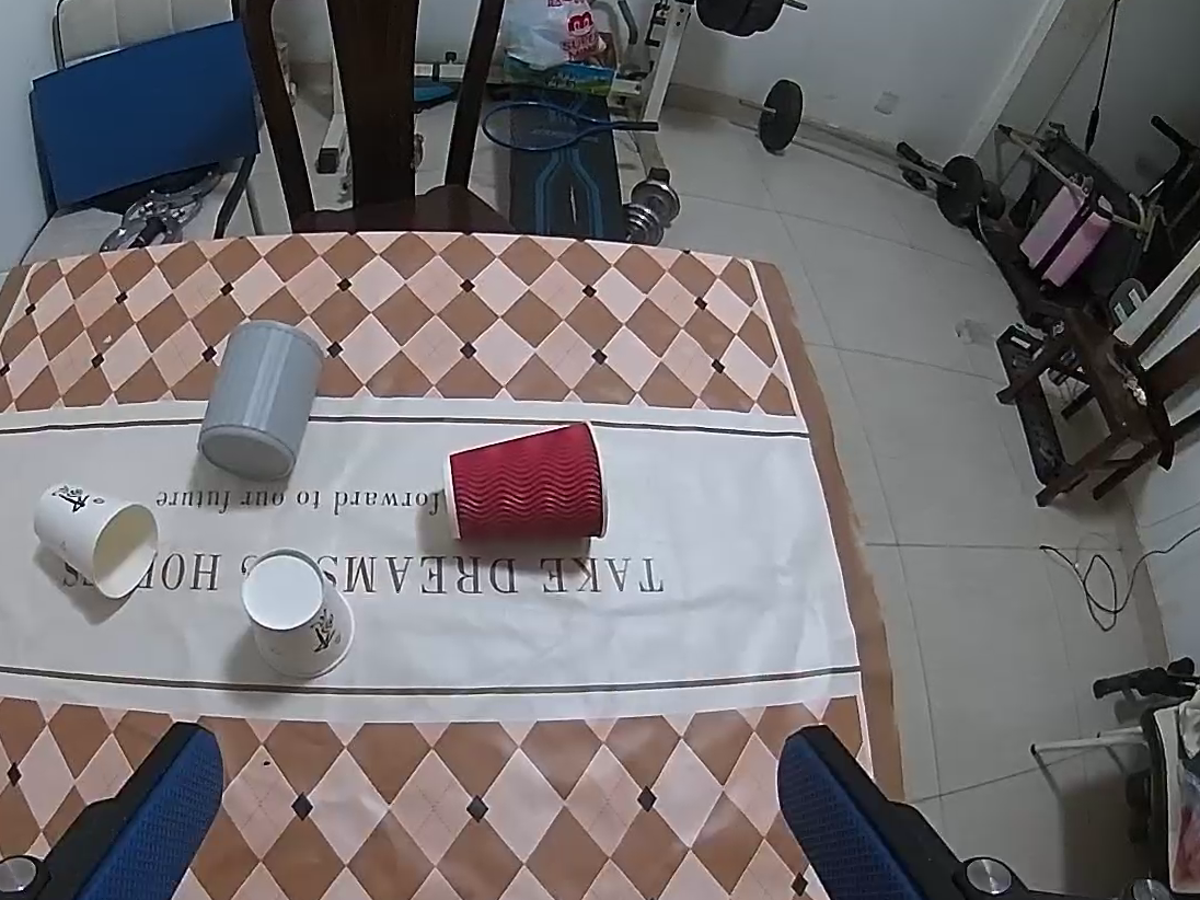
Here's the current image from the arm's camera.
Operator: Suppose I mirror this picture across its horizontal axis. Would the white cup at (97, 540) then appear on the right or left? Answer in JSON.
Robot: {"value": "left"}
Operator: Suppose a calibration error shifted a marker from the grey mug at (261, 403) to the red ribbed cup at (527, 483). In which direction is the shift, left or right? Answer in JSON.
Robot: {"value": "right"}
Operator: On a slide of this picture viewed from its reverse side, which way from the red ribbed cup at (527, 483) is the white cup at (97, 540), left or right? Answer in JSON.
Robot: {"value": "right"}
